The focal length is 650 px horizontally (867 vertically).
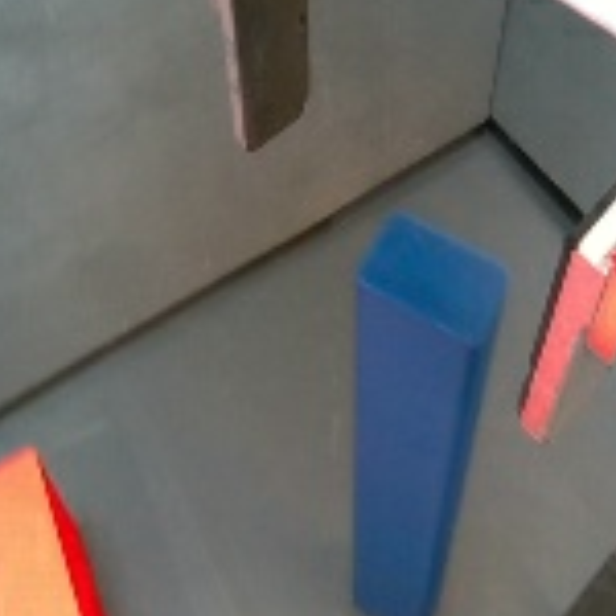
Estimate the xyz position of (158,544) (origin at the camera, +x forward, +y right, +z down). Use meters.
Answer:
(0.284, -0.066, 0.078)

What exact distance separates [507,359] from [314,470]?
0.11 meters

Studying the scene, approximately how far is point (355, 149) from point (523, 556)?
195mm

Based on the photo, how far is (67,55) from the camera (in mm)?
321

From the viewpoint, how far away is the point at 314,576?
0.27 m

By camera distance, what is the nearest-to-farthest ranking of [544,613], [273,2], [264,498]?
1. [273,2]
2. [544,613]
3. [264,498]

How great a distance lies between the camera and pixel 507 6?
40.4cm

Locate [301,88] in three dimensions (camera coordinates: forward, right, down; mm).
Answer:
(147, -1, -37)

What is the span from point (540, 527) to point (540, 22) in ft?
0.76

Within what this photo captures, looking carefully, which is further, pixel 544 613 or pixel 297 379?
pixel 297 379

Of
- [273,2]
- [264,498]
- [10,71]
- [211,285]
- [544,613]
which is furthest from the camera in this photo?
[211,285]

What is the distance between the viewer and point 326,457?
0.990ft

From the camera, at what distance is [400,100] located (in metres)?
0.38

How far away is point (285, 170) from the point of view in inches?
14.23

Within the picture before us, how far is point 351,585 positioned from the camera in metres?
0.27

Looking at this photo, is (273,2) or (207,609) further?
(207,609)

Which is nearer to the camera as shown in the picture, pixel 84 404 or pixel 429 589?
pixel 429 589

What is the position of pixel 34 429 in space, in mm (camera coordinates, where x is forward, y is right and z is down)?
(318, -132, 45)

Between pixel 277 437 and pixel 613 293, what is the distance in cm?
22.3

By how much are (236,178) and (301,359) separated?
0.08 metres

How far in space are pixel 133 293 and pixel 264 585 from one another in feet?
0.44

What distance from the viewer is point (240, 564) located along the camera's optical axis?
10.90 inches

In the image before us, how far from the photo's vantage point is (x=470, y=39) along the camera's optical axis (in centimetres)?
39.6
